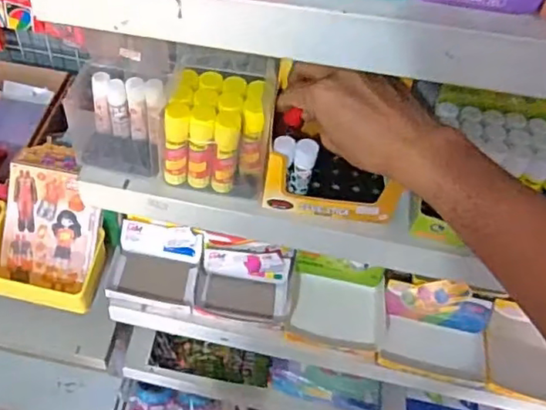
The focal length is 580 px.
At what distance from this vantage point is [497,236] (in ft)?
1.375

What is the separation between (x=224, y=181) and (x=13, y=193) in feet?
1.231

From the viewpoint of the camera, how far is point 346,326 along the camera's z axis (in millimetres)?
880

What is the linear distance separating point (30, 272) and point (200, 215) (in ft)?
1.156

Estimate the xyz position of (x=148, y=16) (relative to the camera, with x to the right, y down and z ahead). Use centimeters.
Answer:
(-9.0, -13.5, 39.6)

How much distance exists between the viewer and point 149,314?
0.832m

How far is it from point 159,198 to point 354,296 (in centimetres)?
39.0

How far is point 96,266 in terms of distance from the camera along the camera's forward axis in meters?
0.807

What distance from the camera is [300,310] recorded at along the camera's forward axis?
2.888 feet

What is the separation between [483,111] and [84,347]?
2.561ft

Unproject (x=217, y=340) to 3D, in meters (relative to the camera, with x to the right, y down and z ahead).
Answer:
(-0.083, 0.190, 0.835)

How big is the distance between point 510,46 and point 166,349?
82.8 cm

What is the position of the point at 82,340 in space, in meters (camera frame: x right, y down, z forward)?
(-0.348, 0.245, 1.027)

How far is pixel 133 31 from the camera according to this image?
0.407 m

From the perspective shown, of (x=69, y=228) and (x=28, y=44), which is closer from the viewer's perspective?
(x=69, y=228)

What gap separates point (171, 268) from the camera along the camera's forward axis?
1084 millimetres

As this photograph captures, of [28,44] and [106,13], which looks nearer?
[106,13]

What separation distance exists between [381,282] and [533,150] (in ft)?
1.129

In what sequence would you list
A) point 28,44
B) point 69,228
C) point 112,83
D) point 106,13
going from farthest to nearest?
point 28,44 > point 69,228 > point 112,83 > point 106,13

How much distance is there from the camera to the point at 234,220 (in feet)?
1.956

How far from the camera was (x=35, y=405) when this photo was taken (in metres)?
1.278

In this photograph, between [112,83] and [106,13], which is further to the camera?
[112,83]

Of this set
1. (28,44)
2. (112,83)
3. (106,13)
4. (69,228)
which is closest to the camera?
(106,13)
